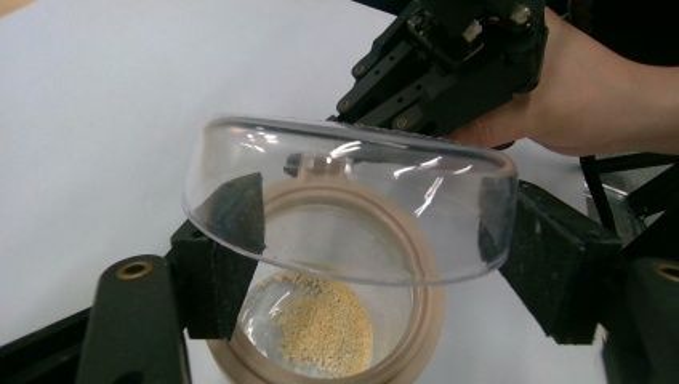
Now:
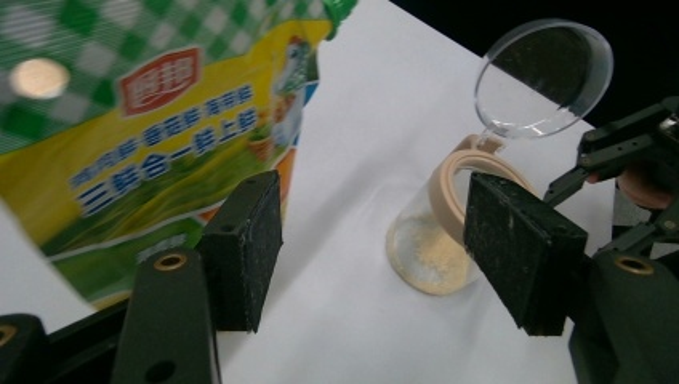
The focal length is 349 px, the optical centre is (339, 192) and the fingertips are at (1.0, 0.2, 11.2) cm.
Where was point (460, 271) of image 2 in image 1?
[359, 359]
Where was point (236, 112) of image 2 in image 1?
out of view
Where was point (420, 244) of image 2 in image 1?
[285, 329]
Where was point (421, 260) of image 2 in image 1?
[288, 358]
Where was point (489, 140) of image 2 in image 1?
[317, 158]
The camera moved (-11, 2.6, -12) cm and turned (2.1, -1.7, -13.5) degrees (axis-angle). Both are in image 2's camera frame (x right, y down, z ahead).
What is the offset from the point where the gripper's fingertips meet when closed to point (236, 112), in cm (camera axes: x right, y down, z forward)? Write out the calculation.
In image 1: out of view, so can't triangulate
Depth ≈ 12.4 cm
Right of the camera = (x - centre x) × depth / focal length = (236 - 339) × 12.4 / 349 = -3.7 cm
Down from the camera = (y - centre y) × depth / focal length = (112 - 192) × 12.4 / 349 = -2.8 cm
From the fingertips = (right, down, depth) - fingertips = (-3.7, -2.8, 12.4) - (1.0, 0.2, 11.2) = (-4.7, -3.0, 1.2) cm
If I closed now, would that point be between the fingertips? no
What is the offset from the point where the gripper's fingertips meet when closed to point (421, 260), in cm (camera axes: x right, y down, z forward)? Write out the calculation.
In image 1: (288, 358)
Lens distortion: small
With the camera's turn undone = (288, 358) rotated by (-2.1, 1.7, 13.5) degrees = (258, 357)
Shift in x = 258 - 421 = -163 px
Pixels from centre = 258 - 339 = -81 px
Depth = (focal length × move right - pixels from centre × move ahead) / shift = (349 × (-11) - (-81) × (-12)) / (-163) = (-3839 - 972) / (-163) = -4811 / (-163) = 29.5 cm
Right of the camera = (x - centre x) × depth / focal length = (421 - 339) × 29.5 / 349 = 6.9 cm
Down from the camera = (y - centre y) × depth / focal length = (260 - 192) × 29.5 / 349 = 5.7 cm
From the fingertips = (right, down, depth) - fingertips = (6.9, 5.7, 29.5) - (1.0, 0.2, 11.2) = (5.9, 5.5, 18.3) cm
If I closed now, would that point be between the fingertips? no
